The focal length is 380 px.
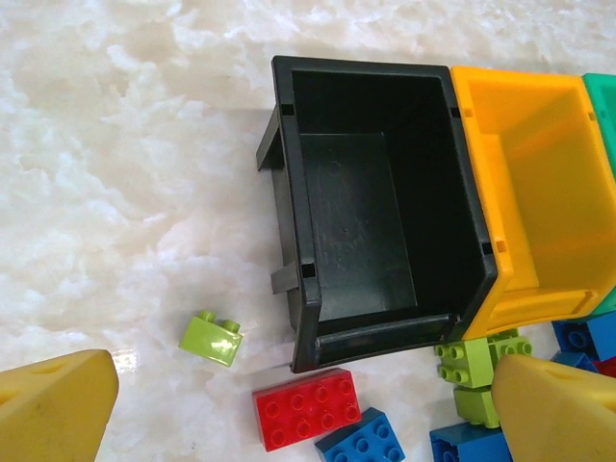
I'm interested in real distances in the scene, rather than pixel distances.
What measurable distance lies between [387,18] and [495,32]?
0.406ft

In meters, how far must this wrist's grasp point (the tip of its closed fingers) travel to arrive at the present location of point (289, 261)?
0.16

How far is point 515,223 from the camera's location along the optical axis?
0.33m

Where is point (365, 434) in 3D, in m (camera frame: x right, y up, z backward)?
(0.041, -0.128, -0.240)

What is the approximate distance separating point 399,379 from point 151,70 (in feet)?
0.95

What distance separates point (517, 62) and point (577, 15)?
124 millimetres

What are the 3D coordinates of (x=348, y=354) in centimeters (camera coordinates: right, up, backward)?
(2.9, -7.4, -23.3)

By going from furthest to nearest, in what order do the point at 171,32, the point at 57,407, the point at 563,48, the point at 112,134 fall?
the point at 563,48 > the point at 171,32 > the point at 112,134 > the point at 57,407

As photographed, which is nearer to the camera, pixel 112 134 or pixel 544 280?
pixel 112 134

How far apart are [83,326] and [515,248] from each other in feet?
1.09

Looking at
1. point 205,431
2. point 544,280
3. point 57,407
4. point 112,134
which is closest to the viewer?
point 57,407

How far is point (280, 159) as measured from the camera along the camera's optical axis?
9.94 inches

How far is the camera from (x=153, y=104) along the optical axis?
0.889ft

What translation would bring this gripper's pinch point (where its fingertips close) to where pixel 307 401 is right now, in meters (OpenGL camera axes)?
(0.003, -0.070, -0.141)

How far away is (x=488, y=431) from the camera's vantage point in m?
0.26

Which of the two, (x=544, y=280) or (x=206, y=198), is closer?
(x=206, y=198)

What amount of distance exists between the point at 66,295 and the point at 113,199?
6.6cm

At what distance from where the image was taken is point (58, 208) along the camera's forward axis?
23.9 centimetres

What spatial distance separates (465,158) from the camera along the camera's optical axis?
23.3 centimetres

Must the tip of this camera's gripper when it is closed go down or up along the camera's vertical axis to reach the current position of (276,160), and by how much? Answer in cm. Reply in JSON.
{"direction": "up", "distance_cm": 8.4}

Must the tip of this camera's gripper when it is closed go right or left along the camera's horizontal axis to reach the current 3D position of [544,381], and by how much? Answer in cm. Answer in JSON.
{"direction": "right", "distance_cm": 4.9}

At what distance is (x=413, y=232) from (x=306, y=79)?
0.13m

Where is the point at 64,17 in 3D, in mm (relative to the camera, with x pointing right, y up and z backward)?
(-170, 154, -267)

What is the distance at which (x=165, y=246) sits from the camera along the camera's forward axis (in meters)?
0.25

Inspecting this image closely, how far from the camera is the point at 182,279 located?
25.0 centimetres

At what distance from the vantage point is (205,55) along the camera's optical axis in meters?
0.29
